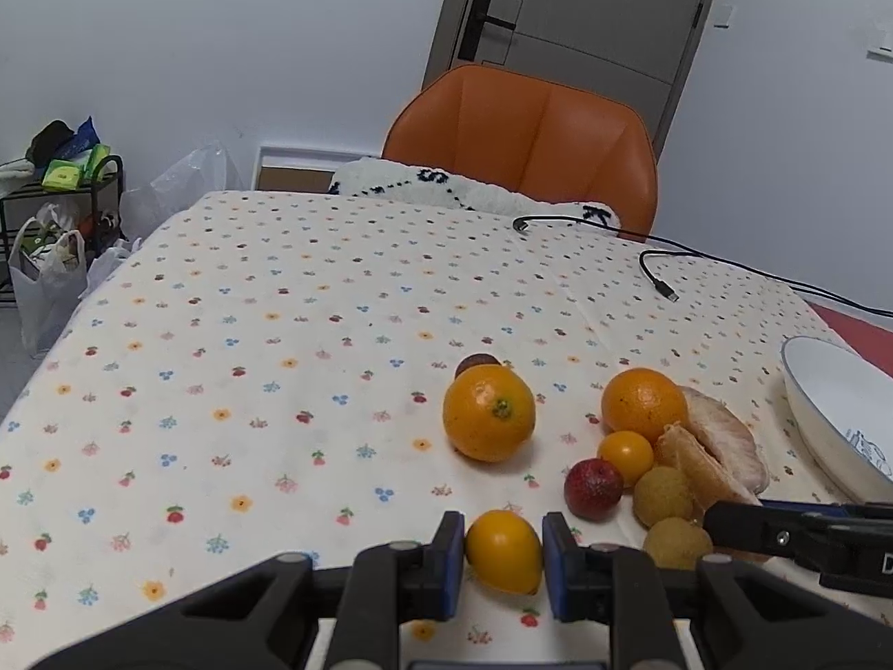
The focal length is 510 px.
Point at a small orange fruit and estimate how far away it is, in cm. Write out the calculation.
Location: (640, 400)
Endpoints: (603, 390), (686, 417)
Span in the image = sqrt((686 - 603)^2 + (417 - 390)^2) = 87 px
Real span: about 4.2 cm
Depth = focal length * real span / span in the image = 510 * 4.2 / 87 = 24.6 cm
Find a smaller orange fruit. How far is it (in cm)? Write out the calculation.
Location: (628, 451)
Endpoints: (610, 434), (644, 473)
Span in the image = sqrt((644 - 610)^2 + (473 - 434)^2) = 52 px
Real span: about 2.3 cm
Depth = focal length * real span / span in the image = 510 * 2.3 / 52 = 22.6 cm
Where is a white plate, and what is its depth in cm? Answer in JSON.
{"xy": [865, 429], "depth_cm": 33.7}
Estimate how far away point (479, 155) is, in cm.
84.0
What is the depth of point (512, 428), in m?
0.202
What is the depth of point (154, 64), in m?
1.067
